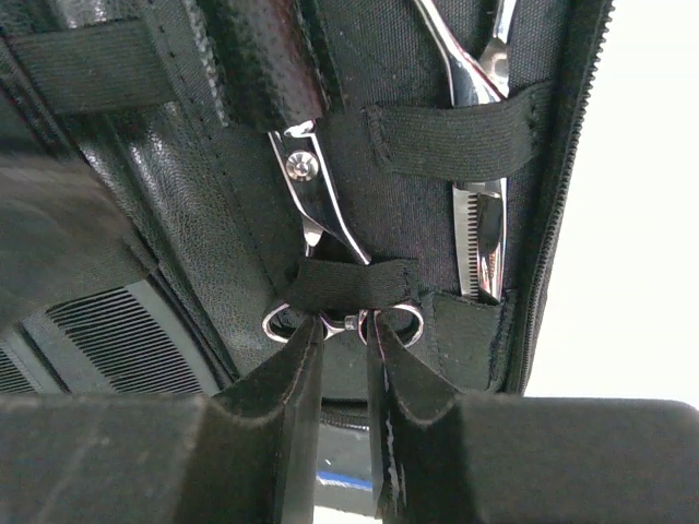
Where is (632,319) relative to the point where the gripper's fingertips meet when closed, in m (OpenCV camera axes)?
(0.103, 0.000, 0.003)

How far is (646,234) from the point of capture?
126mm

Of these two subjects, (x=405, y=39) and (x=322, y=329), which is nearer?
(x=405, y=39)

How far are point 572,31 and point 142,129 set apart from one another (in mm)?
100

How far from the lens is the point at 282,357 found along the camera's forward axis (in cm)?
10.1

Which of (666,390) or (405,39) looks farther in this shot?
(666,390)

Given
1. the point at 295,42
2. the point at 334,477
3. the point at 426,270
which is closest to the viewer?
the point at 295,42

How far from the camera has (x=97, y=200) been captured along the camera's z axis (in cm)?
8.7

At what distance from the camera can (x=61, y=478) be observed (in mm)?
30

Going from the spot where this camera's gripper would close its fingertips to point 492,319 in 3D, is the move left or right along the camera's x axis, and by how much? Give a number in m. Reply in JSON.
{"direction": "right", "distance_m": 0.048}

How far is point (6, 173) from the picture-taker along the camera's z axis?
0.253ft

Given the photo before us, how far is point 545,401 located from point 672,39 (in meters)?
0.098

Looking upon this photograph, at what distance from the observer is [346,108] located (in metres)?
0.101

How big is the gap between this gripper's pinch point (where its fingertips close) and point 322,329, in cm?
1.0

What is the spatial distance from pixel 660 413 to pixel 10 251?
9.9cm

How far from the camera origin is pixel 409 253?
0.423 feet

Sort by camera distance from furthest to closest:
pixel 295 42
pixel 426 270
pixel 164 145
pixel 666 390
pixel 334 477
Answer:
pixel 334 477
pixel 666 390
pixel 426 270
pixel 164 145
pixel 295 42

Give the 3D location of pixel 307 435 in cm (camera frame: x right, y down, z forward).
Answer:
(-1.0, 3.9, 9.9)

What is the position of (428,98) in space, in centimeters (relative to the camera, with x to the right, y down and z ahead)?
(1.8, -3.8, 9.7)

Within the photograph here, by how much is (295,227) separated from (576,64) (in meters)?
0.079

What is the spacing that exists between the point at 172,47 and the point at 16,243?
0.051 meters

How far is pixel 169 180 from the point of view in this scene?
0.115m

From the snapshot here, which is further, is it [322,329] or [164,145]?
[322,329]

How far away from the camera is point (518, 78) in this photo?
0.092 m

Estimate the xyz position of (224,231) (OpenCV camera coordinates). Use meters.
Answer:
(-0.037, -0.010, 0.125)

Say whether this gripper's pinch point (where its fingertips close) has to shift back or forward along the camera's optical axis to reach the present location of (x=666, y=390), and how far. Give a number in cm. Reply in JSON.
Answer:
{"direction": "forward", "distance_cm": 3.2}

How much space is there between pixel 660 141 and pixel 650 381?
117mm
